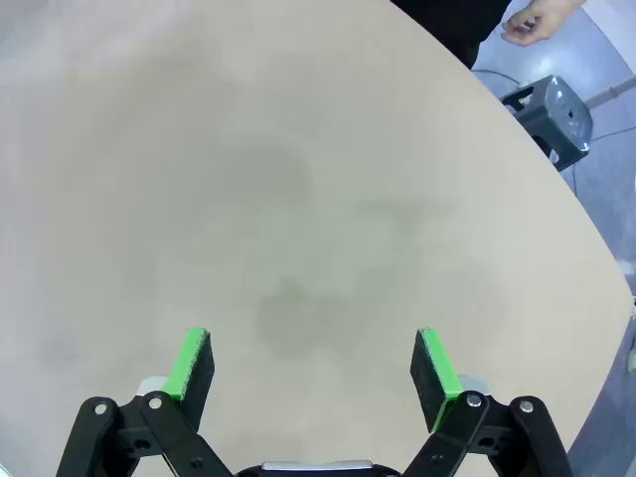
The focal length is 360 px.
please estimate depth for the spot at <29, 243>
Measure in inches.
8.5
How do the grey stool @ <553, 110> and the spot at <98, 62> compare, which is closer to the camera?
spot at <98, 62>
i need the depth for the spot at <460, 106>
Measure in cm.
31.7
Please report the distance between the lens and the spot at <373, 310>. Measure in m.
0.274
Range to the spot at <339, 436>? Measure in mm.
257
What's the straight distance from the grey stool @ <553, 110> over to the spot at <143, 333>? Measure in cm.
128.1
